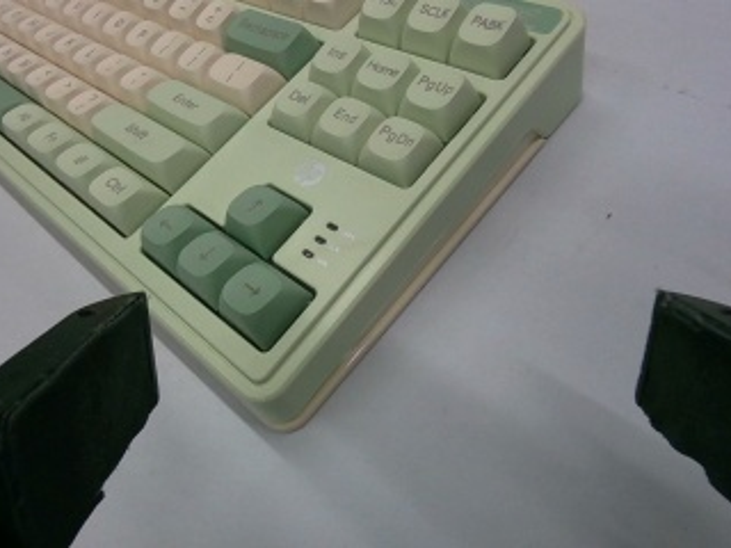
depth of the keyboard at [323, 138]
Answer: About 15cm.
depth of point [419, 85]
Answer: About 14cm.
depth of point [412, 496]
Answer: About 12cm.
depth of point [403, 323]
Answer: About 14cm.
depth of point [686, 334]
Answer: About 8cm.
depth of point [713, 119]
Answer: About 16cm.
Which of point [23, 69] or point [5, 300] is the shorter distance from the camera?
Answer: Point [5, 300] sits closer.
